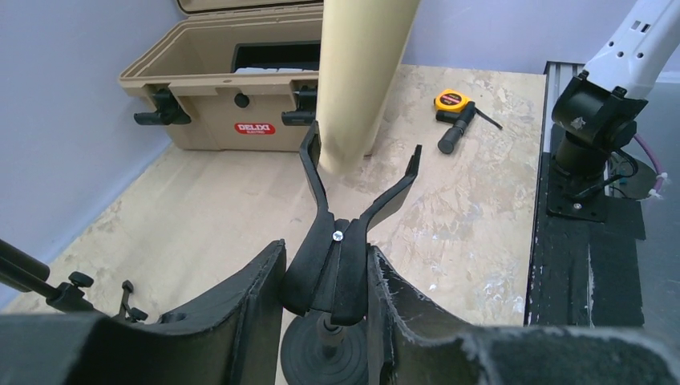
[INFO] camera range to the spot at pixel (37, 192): 55.4 cm
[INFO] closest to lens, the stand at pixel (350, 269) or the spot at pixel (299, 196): The stand at pixel (350, 269)
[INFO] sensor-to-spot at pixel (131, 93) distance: 57.2 cm
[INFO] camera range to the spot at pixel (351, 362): 37.9 cm
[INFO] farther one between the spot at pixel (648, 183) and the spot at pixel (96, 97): The spot at pixel (96, 97)
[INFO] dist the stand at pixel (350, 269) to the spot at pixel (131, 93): 60.9 cm
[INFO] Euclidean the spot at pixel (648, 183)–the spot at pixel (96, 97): 88.3 cm
